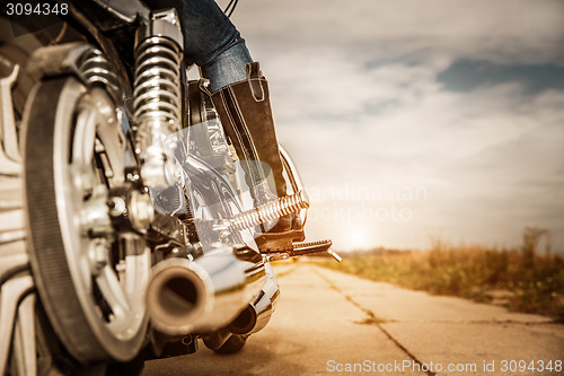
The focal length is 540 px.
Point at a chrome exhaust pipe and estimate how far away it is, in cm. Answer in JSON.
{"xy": [201, 291], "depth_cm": 64.4}
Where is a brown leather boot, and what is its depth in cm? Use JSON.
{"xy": [256, 150], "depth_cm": 118.0}
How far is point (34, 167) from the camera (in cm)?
61.0
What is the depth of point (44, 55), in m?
0.69
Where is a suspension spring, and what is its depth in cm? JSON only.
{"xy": [157, 88], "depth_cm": 77.5}
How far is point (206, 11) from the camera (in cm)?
114.0
